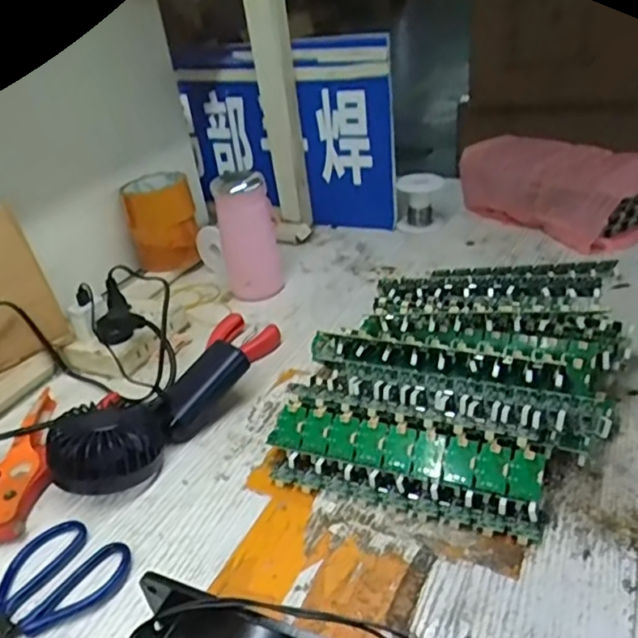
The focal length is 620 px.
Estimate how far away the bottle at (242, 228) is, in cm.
74.0
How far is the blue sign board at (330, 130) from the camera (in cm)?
85.4
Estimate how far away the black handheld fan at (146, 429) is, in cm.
53.1
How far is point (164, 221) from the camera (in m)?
0.77
